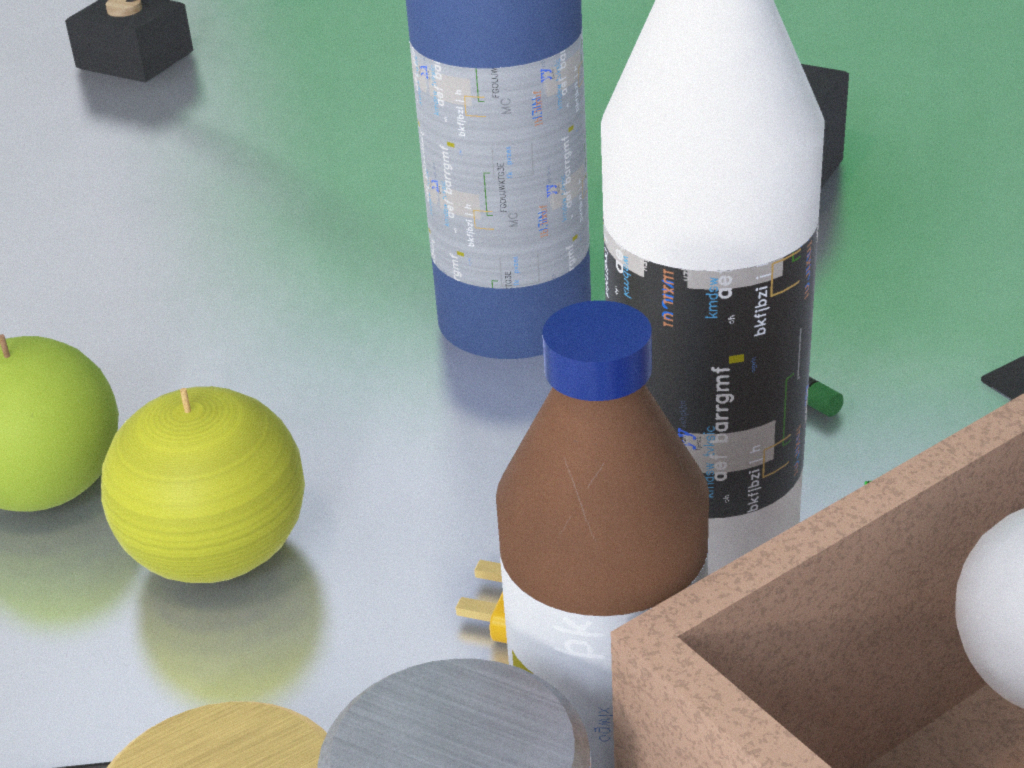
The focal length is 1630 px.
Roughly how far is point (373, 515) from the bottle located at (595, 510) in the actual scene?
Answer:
248 millimetres
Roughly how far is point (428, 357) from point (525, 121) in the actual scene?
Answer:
134 millimetres
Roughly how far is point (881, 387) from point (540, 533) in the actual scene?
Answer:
323 millimetres
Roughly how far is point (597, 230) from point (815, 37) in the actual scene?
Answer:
270 millimetres
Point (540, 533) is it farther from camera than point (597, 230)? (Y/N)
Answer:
N
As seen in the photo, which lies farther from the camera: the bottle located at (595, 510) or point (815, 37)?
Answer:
point (815, 37)
